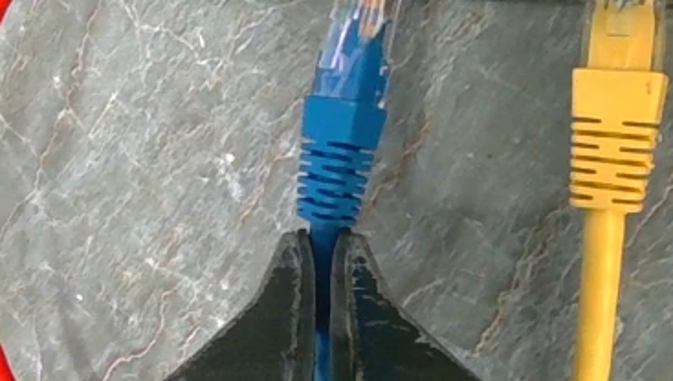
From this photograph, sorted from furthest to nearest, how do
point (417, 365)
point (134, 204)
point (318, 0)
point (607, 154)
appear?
point (134, 204) > point (318, 0) > point (607, 154) > point (417, 365)

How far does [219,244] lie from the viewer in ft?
0.585

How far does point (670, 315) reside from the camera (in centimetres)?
13.4

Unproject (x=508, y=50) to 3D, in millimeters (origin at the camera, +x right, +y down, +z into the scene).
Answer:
(32, -26, 145)

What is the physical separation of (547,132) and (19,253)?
142 millimetres

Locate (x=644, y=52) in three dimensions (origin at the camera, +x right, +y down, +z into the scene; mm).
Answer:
(46, -21, 118)

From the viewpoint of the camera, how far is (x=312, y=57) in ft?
0.540

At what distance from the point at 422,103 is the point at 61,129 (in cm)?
9.8

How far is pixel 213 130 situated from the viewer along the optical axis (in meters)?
0.178

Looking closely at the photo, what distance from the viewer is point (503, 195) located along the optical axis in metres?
0.147

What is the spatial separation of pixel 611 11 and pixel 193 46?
0.096 metres

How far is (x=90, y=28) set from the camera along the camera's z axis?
7.66 inches

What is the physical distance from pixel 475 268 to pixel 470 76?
36mm

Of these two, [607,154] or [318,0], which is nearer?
[607,154]

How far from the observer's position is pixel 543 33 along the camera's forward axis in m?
0.142

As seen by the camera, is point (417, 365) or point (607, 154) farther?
point (607, 154)

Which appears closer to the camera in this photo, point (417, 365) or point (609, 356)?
point (417, 365)

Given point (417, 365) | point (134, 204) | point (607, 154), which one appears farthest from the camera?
point (134, 204)

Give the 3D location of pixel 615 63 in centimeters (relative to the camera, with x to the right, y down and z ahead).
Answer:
(4.2, -1.9, 12.0)

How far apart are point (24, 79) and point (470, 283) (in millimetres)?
129

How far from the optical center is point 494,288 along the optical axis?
14.8 centimetres

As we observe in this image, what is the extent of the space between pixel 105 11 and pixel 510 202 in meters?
0.110

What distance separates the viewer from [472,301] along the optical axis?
0.150m
